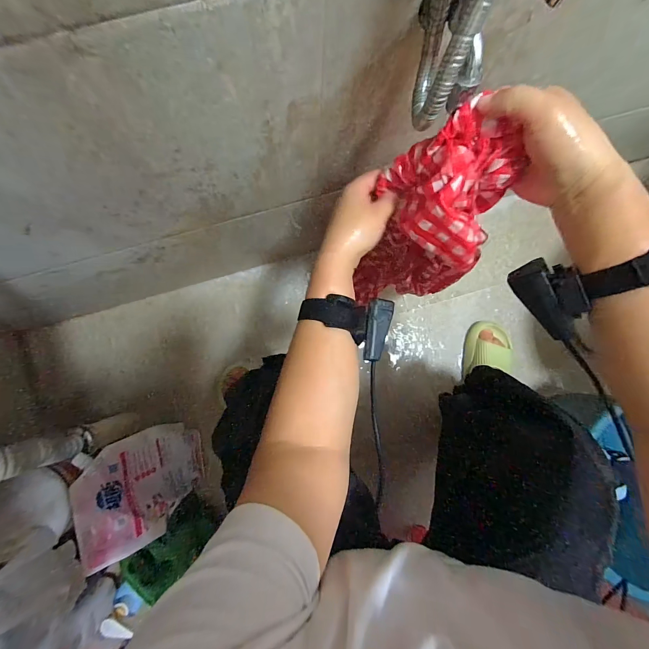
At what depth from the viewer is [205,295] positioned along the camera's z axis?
779 millimetres

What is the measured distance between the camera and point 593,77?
0.397 metres

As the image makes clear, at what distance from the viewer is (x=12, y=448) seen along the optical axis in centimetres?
41.0

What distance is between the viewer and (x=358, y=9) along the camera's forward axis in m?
0.228

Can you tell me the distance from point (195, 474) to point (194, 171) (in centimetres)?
63.5

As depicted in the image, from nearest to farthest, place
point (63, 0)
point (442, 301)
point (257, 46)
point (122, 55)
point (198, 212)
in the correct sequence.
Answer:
point (63, 0), point (122, 55), point (257, 46), point (198, 212), point (442, 301)

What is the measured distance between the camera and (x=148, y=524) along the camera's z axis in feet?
1.948

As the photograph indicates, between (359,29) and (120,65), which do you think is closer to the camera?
(120,65)

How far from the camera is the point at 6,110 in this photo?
0.224m

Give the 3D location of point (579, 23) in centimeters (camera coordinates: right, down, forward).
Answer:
(24.1, -28.5, 30.0)

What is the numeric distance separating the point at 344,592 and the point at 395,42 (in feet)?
1.397

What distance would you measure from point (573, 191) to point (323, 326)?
0.235 m

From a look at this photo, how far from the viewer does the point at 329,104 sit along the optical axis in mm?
310

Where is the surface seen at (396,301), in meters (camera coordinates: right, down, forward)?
(0.177, -0.058, 0.774)

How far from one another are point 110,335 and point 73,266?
27.2cm

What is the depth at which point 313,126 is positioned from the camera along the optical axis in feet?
1.106

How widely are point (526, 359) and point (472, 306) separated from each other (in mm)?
179

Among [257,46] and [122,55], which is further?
[257,46]

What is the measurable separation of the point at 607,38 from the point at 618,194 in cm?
24.3

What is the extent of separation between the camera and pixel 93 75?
21.7 cm

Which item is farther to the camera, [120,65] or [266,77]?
[266,77]

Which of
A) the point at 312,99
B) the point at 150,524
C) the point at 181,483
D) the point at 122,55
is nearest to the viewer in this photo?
the point at 122,55

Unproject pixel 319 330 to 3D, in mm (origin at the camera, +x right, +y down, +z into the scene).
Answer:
(-5, 5, 324)
